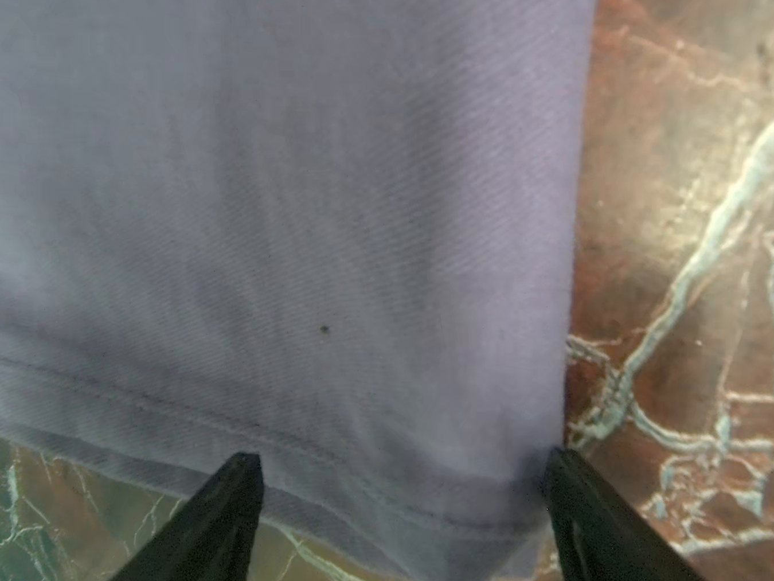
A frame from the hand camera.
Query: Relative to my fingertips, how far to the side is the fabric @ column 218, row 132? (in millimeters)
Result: 45 millimeters to the left
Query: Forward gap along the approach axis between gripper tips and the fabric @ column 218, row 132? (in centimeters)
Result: 3.4 centimeters
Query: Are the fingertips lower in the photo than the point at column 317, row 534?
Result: no
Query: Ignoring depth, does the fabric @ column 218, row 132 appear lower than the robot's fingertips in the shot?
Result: no
